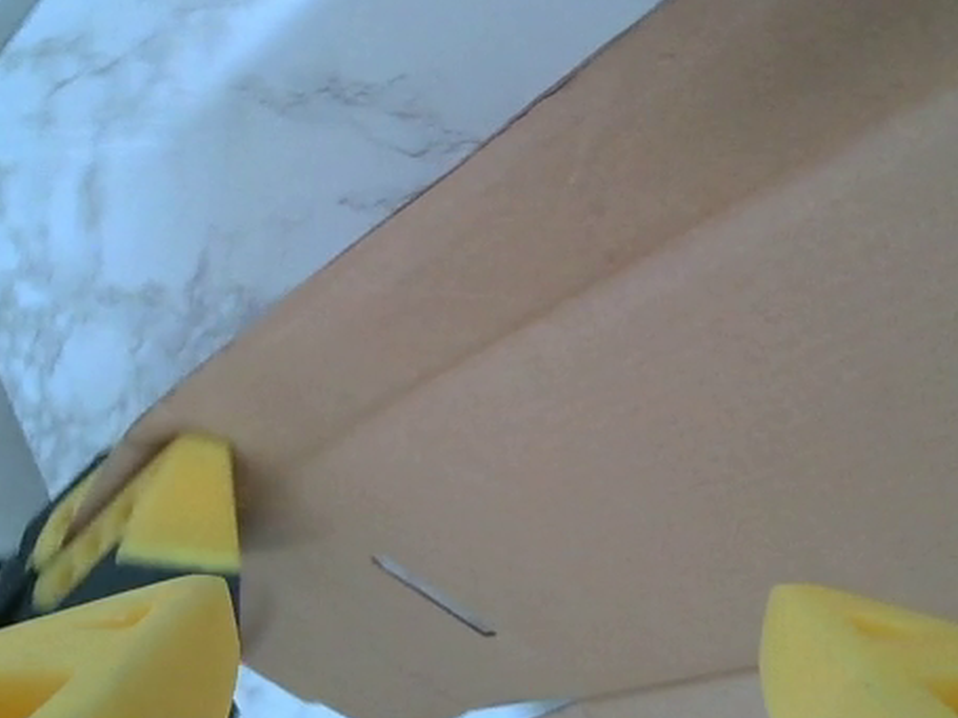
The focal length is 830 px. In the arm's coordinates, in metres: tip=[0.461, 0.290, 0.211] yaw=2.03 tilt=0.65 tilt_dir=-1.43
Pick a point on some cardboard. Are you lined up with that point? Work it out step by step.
Cardboard: pixel (792, 300)
Where the gripper would land if it went straight down: (806, 365)
Offset right in the image ≈ -0.002 m
Offset up in the image ≈ 0.017 m
Image right, in the arm's axes = (cos(yaw), sin(yaw)) = (cos(2.03), sin(2.03)) = (-0.443, 0.896)
Image up, in the arm's axes = (-sin(yaw), cos(yaw)) = (-0.896, -0.443)
Move = offset right × image right + offset up × image up = -0.002 × (-0.443, 0.896) + 0.017 × (-0.896, -0.443) = (-0.014, -0.009) m
Target = tip + move = (0.461, 0.290) + (-0.014, -0.009) = (0.447, 0.281) m
Length of the move = √((-0.014)² + (-0.009)²) = 0.017 m
Lined up (within 0.02 m)? 0.017 < 0.02, so yes
